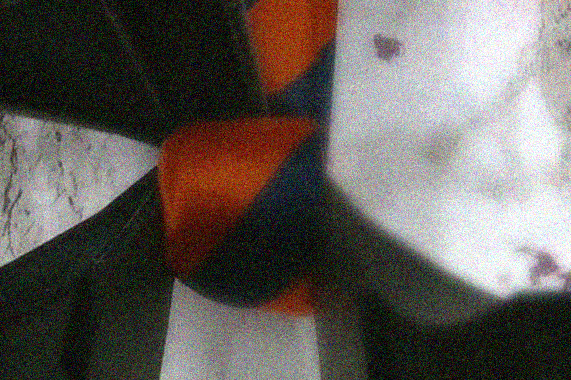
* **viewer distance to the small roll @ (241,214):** 128 mm
